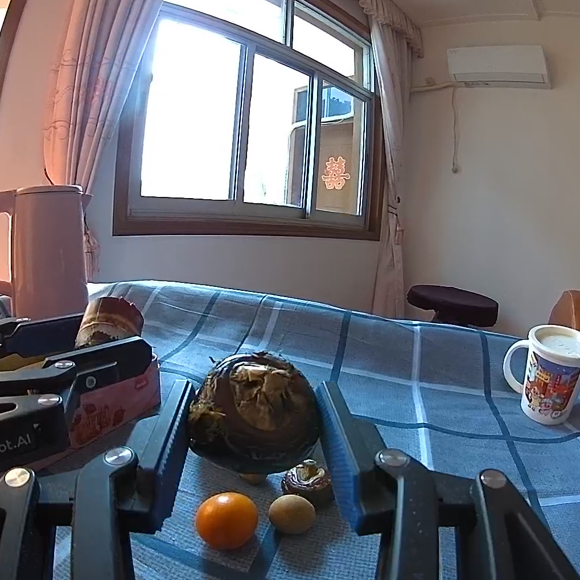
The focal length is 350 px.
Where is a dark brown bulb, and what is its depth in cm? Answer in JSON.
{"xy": [254, 420], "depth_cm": 9.9}
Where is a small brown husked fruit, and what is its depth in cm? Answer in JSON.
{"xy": [308, 480], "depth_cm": 21.3}
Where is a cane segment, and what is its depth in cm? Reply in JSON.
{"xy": [108, 328], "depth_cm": 15.9}
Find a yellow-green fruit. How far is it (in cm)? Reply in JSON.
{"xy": [291, 514], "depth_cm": 18.5}
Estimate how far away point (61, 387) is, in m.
0.112
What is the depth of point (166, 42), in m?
1.220
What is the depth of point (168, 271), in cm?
142.3
